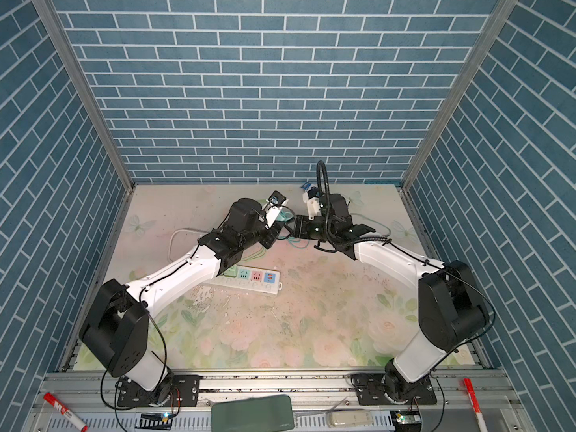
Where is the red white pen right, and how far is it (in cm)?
(476, 405), 72.5 cm
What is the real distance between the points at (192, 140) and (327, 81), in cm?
52.6
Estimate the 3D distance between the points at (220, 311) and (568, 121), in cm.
96.5
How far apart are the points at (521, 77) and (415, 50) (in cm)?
27.5
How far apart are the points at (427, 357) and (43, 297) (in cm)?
90.8
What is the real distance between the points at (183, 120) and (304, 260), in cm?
65.9
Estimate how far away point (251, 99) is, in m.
0.984
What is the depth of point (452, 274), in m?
0.514
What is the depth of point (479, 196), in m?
0.869
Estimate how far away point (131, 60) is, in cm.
88.6
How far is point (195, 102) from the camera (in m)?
0.991
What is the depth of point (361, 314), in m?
0.889
